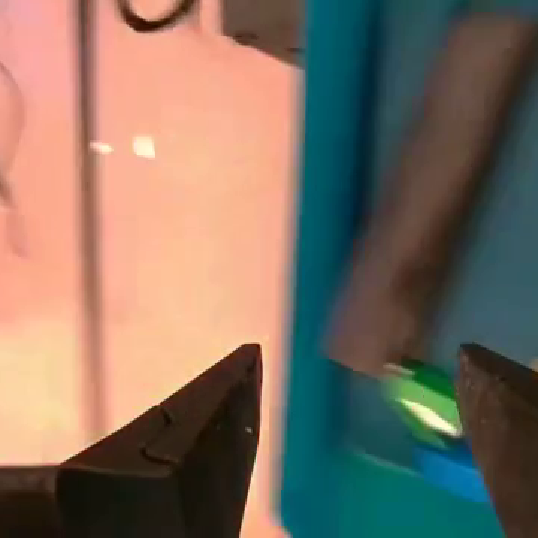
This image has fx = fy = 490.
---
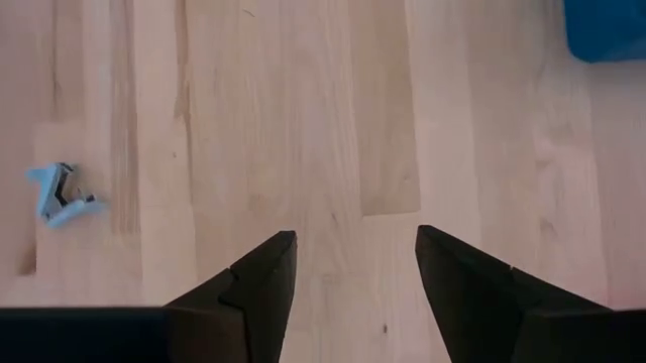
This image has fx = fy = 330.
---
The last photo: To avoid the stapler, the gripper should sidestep right.
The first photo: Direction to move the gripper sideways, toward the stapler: right.
